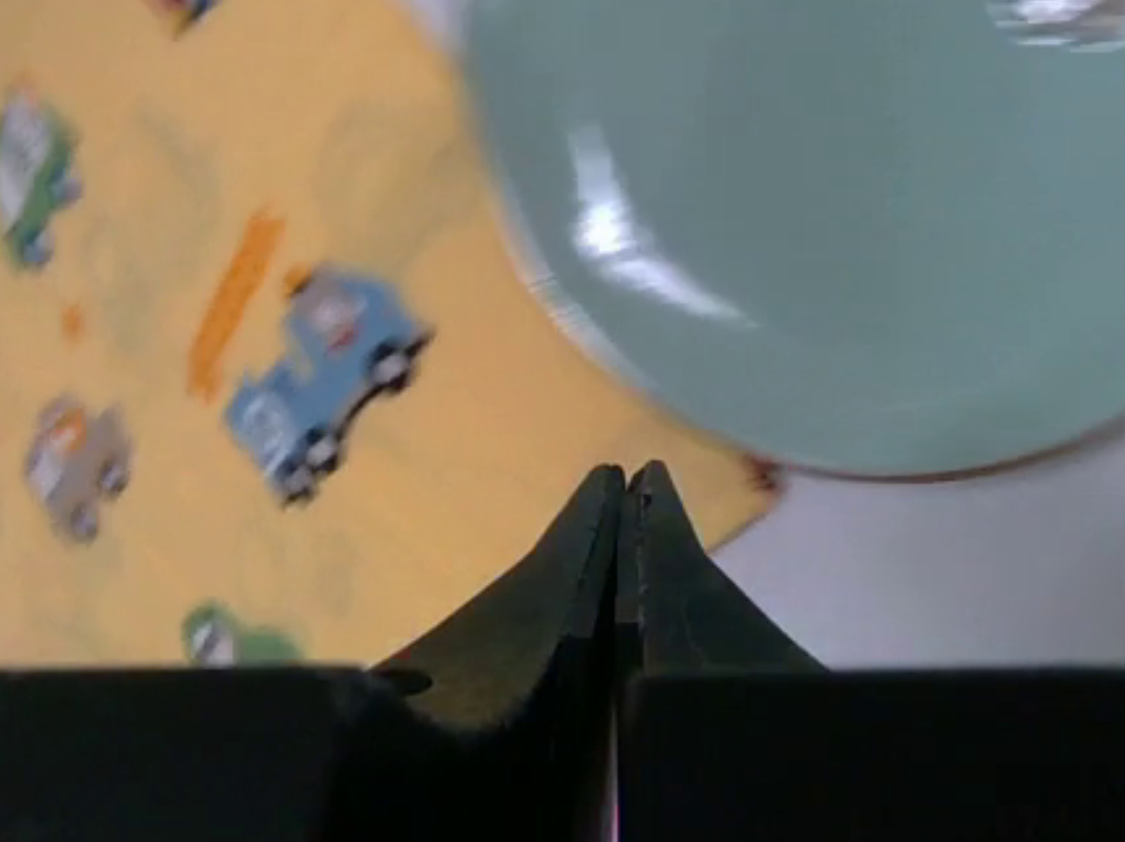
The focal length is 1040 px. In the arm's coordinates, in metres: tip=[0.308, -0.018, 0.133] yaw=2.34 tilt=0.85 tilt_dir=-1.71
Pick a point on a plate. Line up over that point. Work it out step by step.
Plate: at (924, 111)
Spot straight below the gripper: (918, 340)
Gap right in the picture ≈ -0.001 m
Gap up in the picture ≈ 0.051 m
Picture right, in the arm's axes = (cos(yaw), sin(yaw)) = (cos(2.34), sin(2.34)) = (-0.696, 0.718)
Picture up, in the arm's axes = (-sin(yaw), cos(yaw)) = (-0.718, -0.696)
Move = gap right × picture right + gap up × picture up = -0.001 × (-0.696, 0.718) + 0.051 × (-0.718, -0.696) = (-0.036, -0.036) m
New position = tip + move = (0.308, -0.018) + (-0.036, -0.036) = (0.272, -0.054) m
Length of the move = √((-0.036)² + (-0.036)²) = 0.051 m
Lined up to begin with (within 0.02 m)? 0.051 ≥ 0.02, so no
